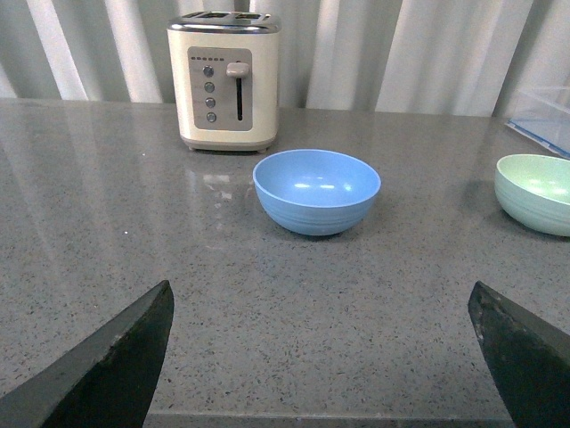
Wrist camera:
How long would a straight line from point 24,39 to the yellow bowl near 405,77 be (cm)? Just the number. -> no yellow bowl in this image
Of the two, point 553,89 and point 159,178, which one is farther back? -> point 553,89
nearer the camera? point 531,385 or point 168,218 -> point 531,385
